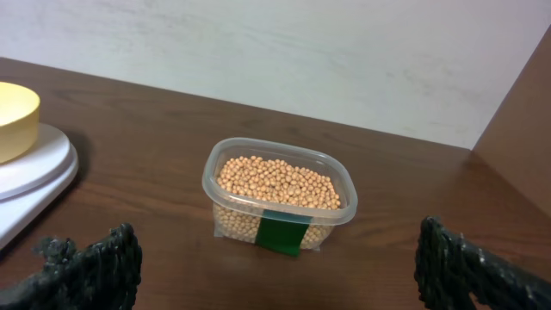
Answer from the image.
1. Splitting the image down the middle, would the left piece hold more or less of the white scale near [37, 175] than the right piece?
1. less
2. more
2
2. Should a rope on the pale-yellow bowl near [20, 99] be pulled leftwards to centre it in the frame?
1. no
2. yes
1
